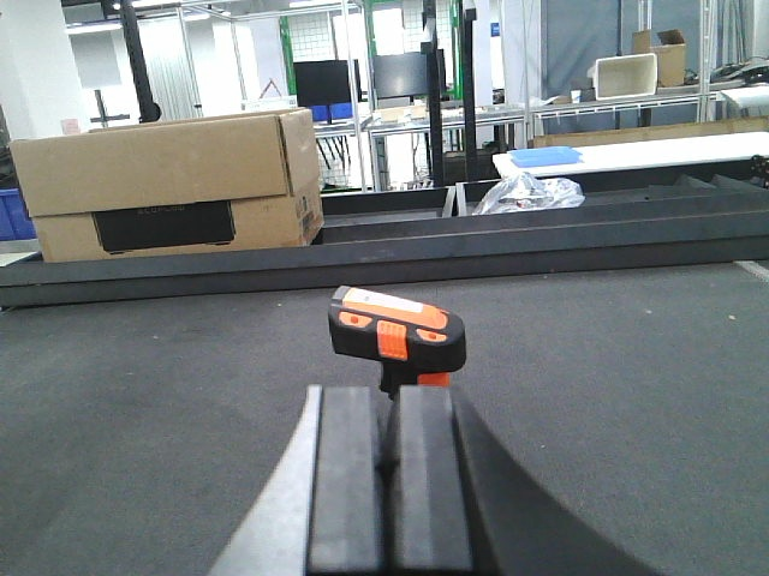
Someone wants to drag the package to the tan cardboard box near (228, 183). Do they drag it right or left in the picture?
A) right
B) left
B
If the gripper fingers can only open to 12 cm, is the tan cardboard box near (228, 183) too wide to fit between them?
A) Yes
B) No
A
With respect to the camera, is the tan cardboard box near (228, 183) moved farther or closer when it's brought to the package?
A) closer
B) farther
B
